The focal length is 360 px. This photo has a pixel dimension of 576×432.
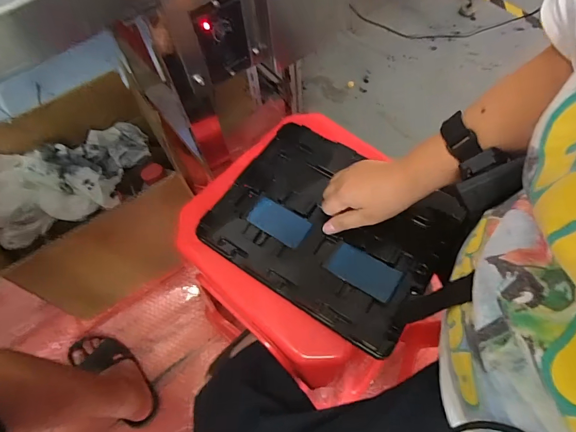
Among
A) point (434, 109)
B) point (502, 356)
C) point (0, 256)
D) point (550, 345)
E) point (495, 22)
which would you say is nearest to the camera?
point (550, 345)

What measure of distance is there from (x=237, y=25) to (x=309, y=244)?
0.884 ft

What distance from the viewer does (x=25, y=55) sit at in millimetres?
656

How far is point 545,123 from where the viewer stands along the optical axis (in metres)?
0.233

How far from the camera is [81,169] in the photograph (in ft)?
2.451

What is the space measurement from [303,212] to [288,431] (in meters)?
0.251

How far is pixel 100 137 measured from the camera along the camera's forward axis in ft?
2.719

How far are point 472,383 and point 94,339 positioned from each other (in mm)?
895

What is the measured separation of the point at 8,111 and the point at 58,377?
1.690ft

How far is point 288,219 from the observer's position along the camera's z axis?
1.544 ft

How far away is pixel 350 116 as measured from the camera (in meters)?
1.203

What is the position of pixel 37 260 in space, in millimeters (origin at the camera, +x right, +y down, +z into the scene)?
(-473, 83, 684)

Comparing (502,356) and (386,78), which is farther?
(386,78)

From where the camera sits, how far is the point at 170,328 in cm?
91.4

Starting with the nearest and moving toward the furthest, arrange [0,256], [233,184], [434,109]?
[233,184], [0,256], [434,109]

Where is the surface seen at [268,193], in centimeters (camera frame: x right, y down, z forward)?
(-2.6, -3.1, 49.4)

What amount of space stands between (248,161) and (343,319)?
26.5 centimetres

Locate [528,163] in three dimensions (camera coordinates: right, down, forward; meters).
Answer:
(0.158, -0.034, 0.237)

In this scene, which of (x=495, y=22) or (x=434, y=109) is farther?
(x=495, y=22)

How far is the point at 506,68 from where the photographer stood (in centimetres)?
125.8

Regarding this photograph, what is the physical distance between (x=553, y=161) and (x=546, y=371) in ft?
0.396

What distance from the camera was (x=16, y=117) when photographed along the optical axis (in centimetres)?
73.4
